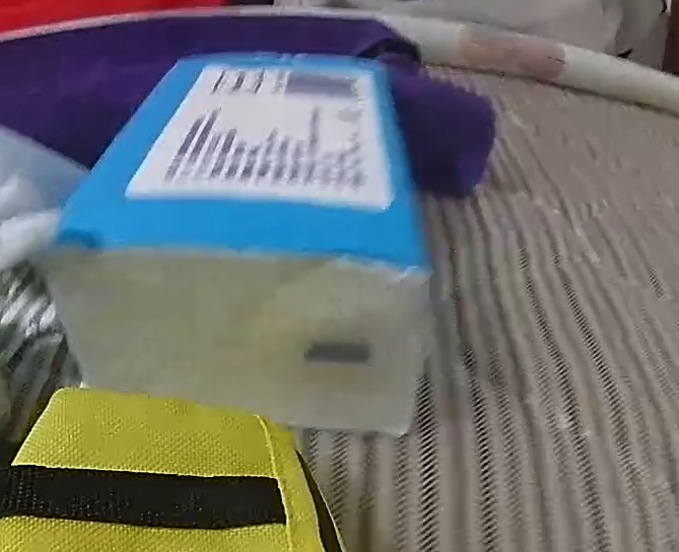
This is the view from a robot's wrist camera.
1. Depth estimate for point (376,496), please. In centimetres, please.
15.0
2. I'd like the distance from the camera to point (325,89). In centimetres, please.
21.5
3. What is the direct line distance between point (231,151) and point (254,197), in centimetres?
2.7
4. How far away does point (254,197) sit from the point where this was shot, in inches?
5.7
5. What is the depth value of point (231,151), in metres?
0.166
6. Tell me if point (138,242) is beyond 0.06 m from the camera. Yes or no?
yes
